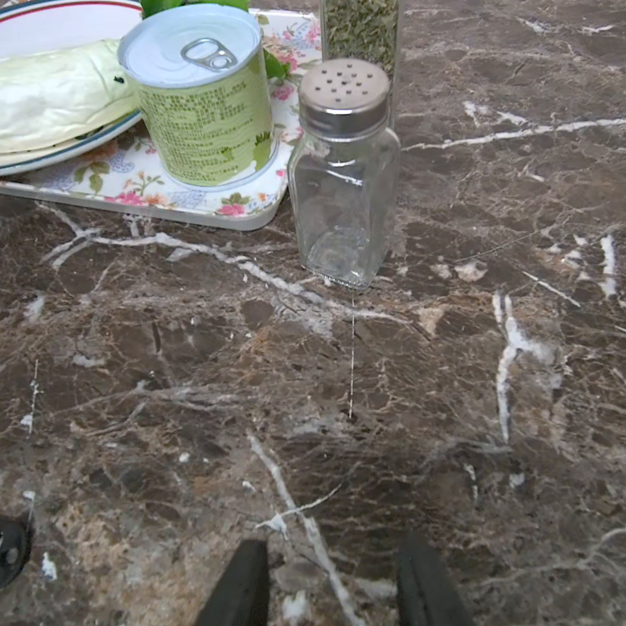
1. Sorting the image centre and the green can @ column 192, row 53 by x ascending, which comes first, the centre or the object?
the object
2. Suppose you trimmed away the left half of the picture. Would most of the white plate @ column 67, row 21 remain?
no
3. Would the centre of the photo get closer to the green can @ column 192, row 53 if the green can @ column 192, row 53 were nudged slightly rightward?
yes
